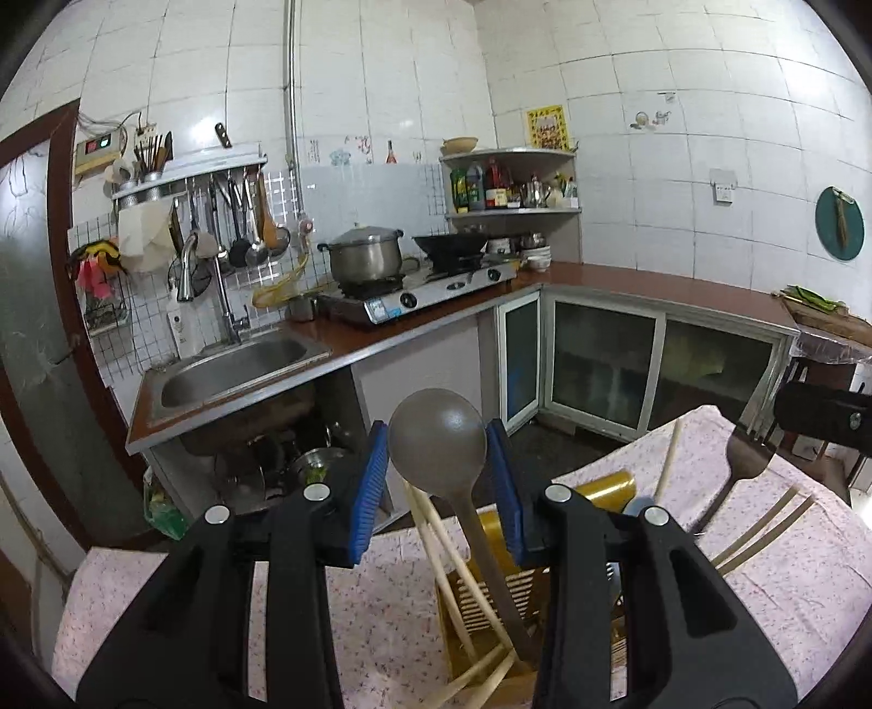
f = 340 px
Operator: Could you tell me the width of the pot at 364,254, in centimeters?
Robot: 23.0 cm
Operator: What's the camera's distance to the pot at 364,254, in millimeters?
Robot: 1021 mm
